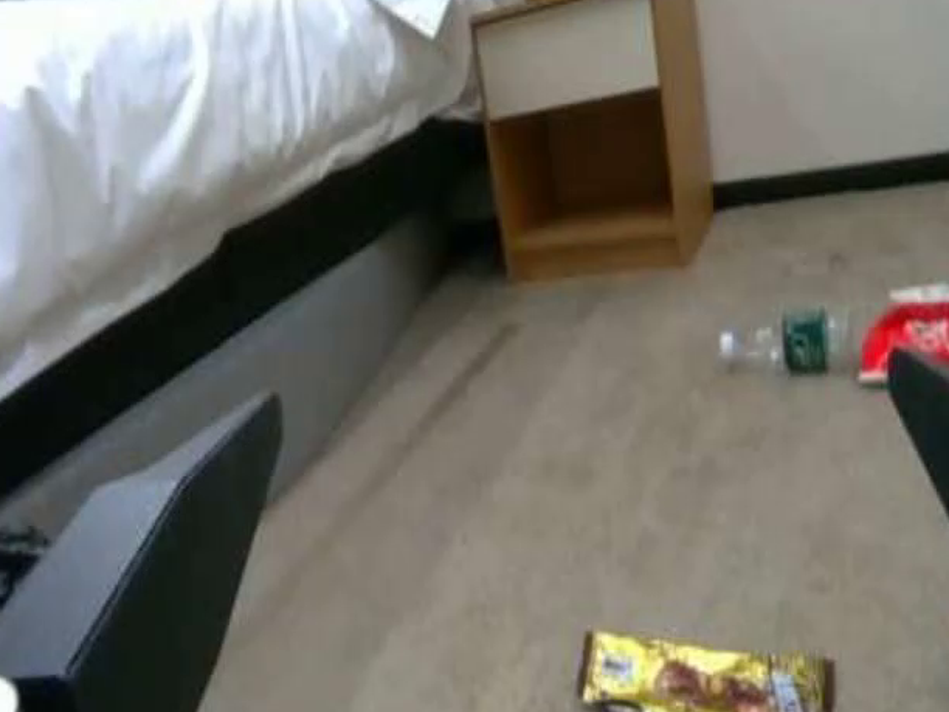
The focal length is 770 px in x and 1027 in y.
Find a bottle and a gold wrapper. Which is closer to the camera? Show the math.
Bottle: pixel (808, 343), depth ≈ 102.4 cm
Gold wrapper: pixel (644, 681), depth ≈ 63.5 cm
Comparison: 63.5 < 102.4
Closer: gold wrapper
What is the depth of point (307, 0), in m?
1.193
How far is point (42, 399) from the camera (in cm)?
79.8
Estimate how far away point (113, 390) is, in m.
0.885
